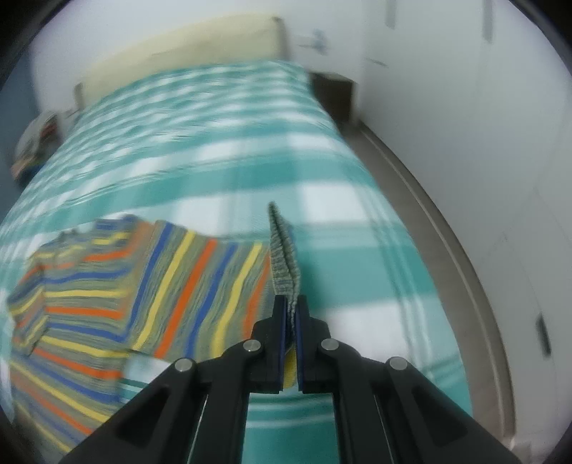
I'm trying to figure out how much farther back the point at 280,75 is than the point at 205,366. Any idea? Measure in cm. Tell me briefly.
Close to 77.5 centimeters.
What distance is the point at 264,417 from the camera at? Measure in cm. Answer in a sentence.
I'd say 13.9 centimeters.
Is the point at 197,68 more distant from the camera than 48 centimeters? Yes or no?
yes
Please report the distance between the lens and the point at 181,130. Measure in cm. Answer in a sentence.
It's roughly 49.7 centimeters from the lens.
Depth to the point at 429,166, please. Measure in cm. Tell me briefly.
Roughly 87.8 centimeters from the viewpoint.
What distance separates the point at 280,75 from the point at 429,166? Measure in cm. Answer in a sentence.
They're about 85.7 centimeters apart.
